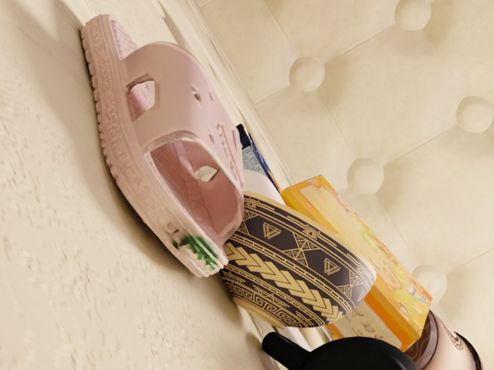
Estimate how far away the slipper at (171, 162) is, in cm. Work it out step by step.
Opposite edges: (89, 20), (225, 265)
True size parallel to the image plane ≈ 17.1 cm
Size in the image = √((225 - 89)² + (265 - 20)²) = 280 px
Focal length ≈ 700 px
Depth = focal length × true size / size in the image = 700 × 17.1 / 280 = 42.8 cm
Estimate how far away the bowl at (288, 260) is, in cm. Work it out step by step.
Opposite edges: (230, 236), (355, 308)
True size parallel to the image plane ≈ 9.6 cm
Size in the image = √((355 - 230)² + (308 - 236)²) = 144 px
Depth = focal length × true size / size in the image = 700 × 9.6 / 144 = 46.7 cm
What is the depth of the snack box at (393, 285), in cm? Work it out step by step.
Opposite edges: (282, 190), (417, 341)
True size parallel to the image plane ≈ 21.5 cm
Size in the image = √((417 - 282)² + (341 - 190)²) = 203 px
Depth = focal length × true size / size in the image = 700 × 21.5 / 203 = 74.1 cm
